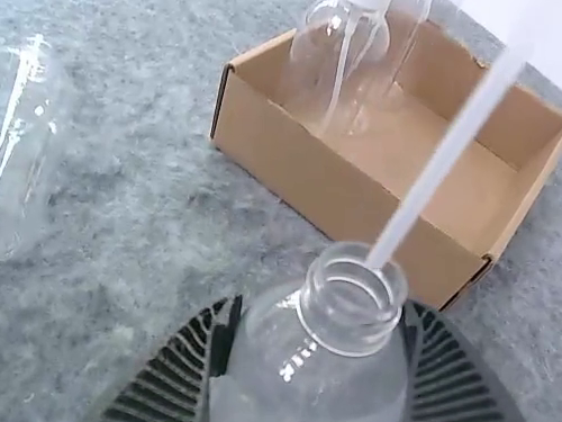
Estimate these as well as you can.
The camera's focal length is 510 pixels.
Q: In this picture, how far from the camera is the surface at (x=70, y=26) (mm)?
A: Approx. 312 millimeters.
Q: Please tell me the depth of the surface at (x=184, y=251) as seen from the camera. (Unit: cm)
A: Approx. 22.9 centimeters.
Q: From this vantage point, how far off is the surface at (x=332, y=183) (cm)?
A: Approx. 23.8 centimeters.
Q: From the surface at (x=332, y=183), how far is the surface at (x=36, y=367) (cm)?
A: Approx. 14.0 centimeters.
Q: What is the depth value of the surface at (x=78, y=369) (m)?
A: Approx. 0.193 meters.
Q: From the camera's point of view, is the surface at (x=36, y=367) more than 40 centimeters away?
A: No.
